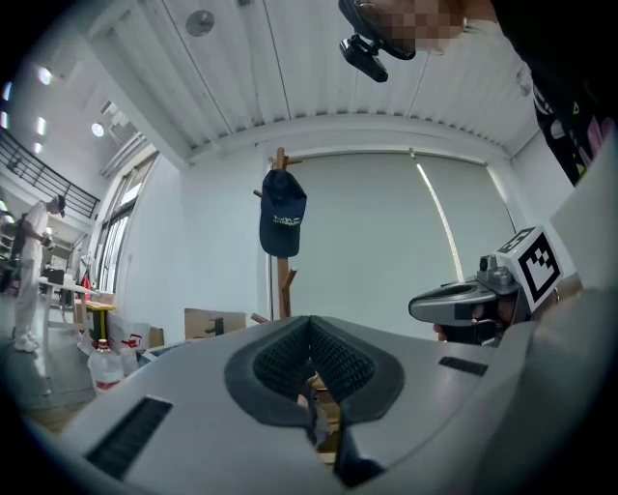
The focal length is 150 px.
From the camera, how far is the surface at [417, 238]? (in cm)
120.1 cm
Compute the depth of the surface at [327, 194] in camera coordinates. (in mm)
1438 mm
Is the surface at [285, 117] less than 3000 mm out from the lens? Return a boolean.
True
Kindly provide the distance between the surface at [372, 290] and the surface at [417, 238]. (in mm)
678 mm
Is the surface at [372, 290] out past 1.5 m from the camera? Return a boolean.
False
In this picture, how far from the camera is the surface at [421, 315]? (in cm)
13.9 cm
